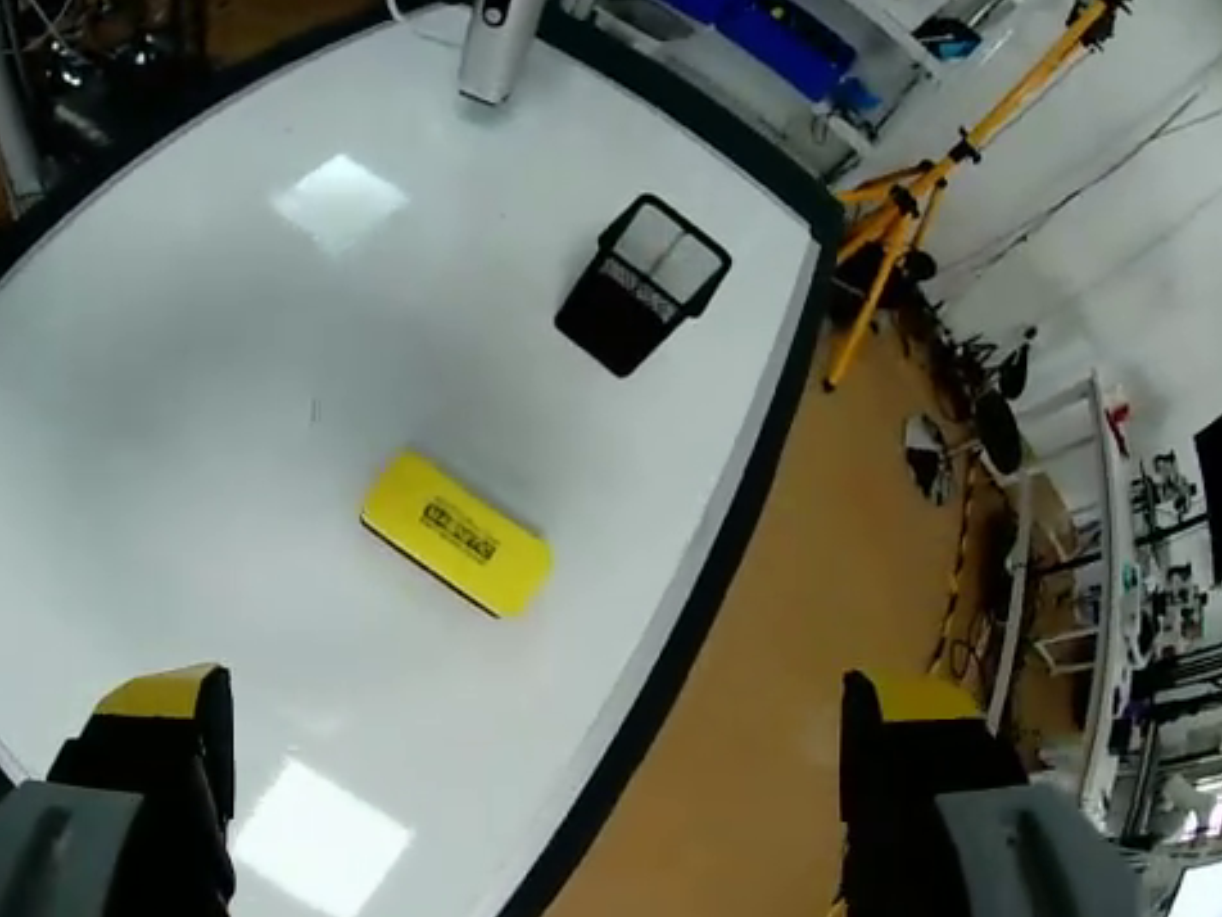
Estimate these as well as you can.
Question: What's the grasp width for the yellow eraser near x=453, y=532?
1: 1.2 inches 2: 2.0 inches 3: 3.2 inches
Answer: 2

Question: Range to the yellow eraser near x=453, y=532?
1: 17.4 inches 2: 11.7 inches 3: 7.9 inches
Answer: 2

